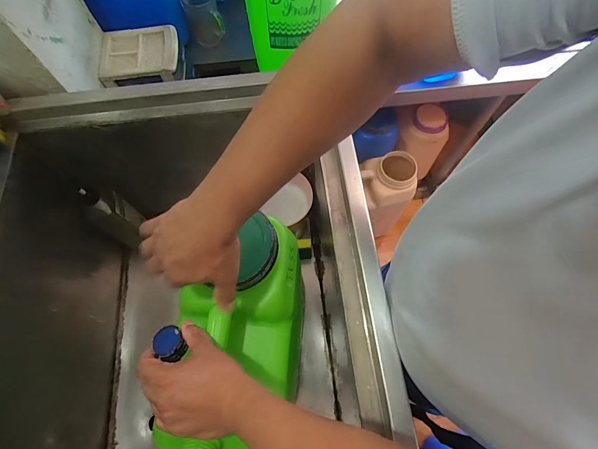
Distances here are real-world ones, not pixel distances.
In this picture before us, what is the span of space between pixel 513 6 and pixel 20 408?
1104 mm

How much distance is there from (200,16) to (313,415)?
0.962 metres

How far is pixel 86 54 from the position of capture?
2.239 feet

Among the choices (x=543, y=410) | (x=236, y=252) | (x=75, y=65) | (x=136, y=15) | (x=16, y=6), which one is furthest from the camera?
(x=136, y=15)

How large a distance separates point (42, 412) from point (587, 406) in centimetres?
103.9

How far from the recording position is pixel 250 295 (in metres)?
0.457

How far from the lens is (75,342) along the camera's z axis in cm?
88.2

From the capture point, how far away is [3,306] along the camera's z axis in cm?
81.4

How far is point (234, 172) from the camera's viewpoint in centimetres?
28.7

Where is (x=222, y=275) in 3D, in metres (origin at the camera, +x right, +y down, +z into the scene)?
(-0.081, 0.054, 0.345)

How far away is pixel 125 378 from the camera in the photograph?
2.539ft

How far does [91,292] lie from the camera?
911mm

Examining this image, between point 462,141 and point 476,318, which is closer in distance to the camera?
point 476,318

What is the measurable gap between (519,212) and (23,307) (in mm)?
1081

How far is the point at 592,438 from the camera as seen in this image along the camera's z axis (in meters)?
0.144

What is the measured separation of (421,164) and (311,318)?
75.7 centimetres

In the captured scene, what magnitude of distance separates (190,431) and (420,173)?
49.75 inches

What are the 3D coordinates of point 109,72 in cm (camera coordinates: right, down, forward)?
(-42.5, -34.1, 73.3)

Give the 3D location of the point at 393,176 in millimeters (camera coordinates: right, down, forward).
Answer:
(303, -155, 1051)

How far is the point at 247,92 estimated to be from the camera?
1.900 feet

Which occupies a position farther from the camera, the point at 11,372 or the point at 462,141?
the point at 462,141

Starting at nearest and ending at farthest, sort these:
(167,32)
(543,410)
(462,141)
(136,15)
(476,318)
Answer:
(543,410) < (476,318) < (167,32) < (136,15) < (462,141)
